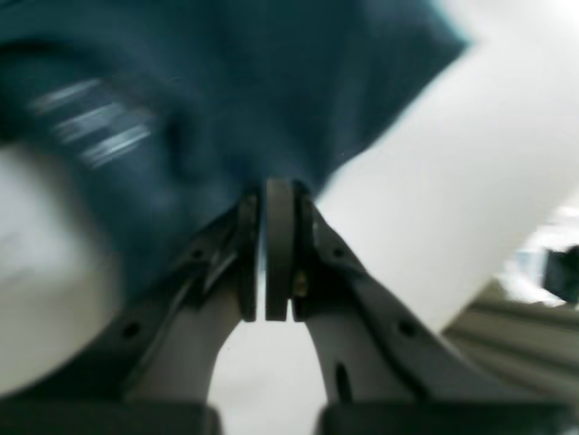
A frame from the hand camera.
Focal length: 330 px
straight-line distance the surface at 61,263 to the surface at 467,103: 0.266 m.
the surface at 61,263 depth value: 0.156 m.
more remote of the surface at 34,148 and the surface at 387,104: The surface at 387,104.
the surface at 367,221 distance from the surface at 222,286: 0.145 m.
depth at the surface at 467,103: 0.231 m.
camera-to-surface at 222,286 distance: 0.084 m.
